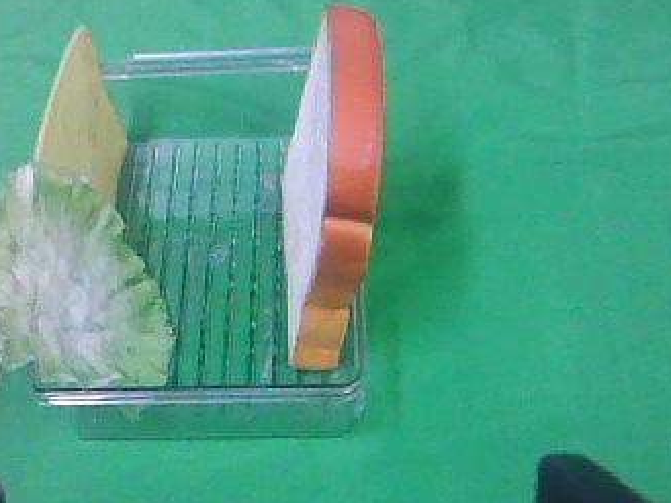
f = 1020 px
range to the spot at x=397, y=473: 413 millimeters
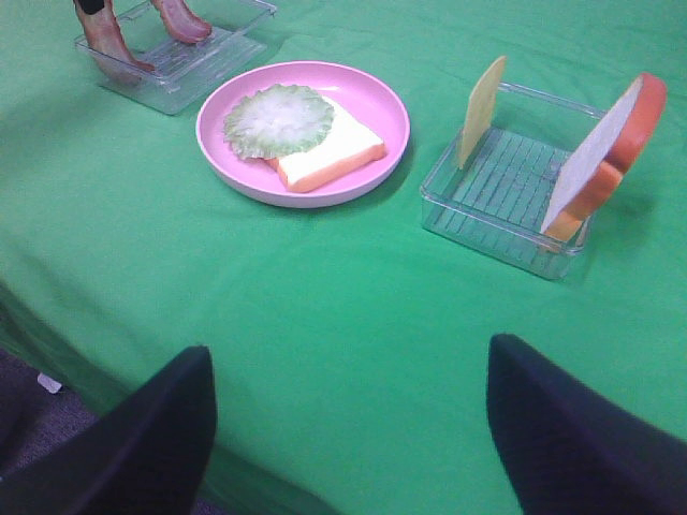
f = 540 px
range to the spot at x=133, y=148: 532 millimeters
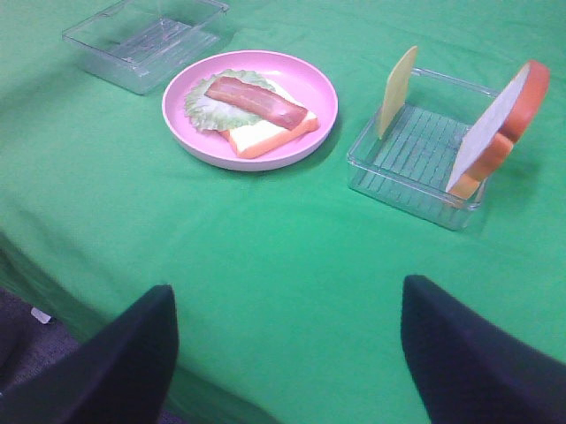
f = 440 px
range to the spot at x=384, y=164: 496 millimeters
